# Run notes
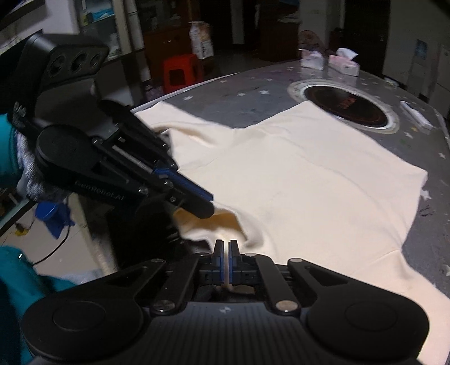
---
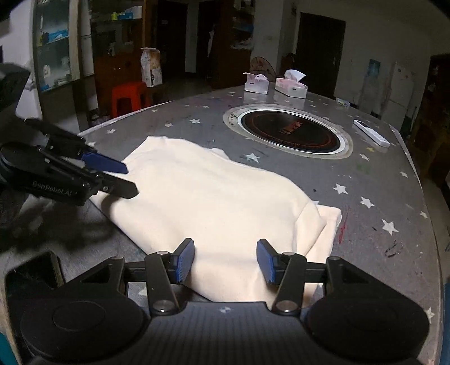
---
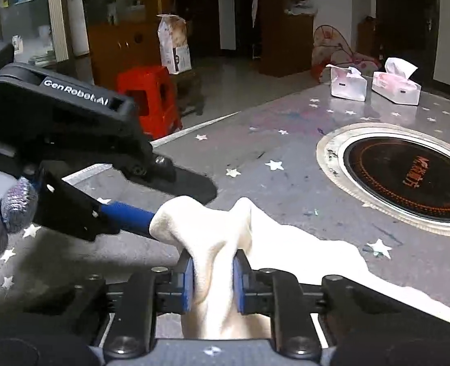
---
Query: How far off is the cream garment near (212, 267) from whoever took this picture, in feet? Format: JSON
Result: {"estimate_ft": 0.5}
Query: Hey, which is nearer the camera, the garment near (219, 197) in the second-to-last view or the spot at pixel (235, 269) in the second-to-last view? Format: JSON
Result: {"estimate": "spot at pixel (235, 269) in the second-to-last view"}
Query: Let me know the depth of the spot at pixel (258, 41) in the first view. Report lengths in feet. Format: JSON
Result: {"estimate_ft": 10.6}
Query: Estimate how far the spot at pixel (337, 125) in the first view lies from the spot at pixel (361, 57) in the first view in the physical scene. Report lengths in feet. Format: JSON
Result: {"estimate_ft": 15.1}
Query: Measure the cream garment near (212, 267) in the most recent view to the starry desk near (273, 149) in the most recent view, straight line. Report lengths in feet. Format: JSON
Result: {"estimate_ft": 1.0}
